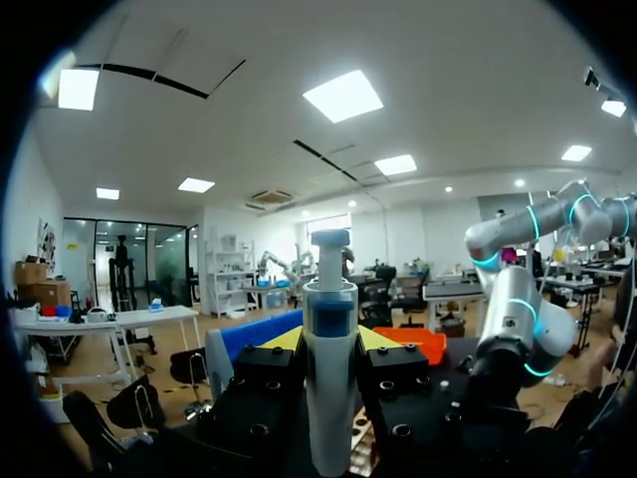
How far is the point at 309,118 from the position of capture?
195.8 cm

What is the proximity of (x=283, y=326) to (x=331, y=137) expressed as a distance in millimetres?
2525

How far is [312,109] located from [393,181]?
8.308 ft

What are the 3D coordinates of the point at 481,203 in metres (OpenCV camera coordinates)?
(3.879, -1.172, 4.299)

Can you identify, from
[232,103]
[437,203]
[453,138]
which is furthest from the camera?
[437,203]

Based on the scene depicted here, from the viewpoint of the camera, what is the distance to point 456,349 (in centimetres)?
65.4

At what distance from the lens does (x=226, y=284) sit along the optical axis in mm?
4369

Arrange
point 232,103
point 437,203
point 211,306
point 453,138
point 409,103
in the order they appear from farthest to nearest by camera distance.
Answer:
1. point 437,203
2. point 211,306
3. point 453,138
4. point 409,103
5. point 232,103

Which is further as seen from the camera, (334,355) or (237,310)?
(237,310)

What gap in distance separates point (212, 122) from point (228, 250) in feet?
10.95

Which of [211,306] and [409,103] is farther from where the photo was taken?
[211,306]

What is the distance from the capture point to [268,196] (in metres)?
4.33

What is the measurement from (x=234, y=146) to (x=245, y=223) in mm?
3160

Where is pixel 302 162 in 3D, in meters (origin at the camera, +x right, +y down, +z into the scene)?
(-0.415, -1.325, 3.029)

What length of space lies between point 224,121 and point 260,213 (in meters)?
3.78

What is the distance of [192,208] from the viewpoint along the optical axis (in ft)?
14.40

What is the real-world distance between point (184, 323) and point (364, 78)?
4.71 metres

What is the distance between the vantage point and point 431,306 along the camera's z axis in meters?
1.81

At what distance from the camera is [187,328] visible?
3.03 metres

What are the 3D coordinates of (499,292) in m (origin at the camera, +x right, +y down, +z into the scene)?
(0.289, 0.073, 0.269)

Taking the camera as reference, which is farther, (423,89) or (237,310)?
(237,310)

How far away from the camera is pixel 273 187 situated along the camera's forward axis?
390.8 cm

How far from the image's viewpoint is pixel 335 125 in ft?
7.02
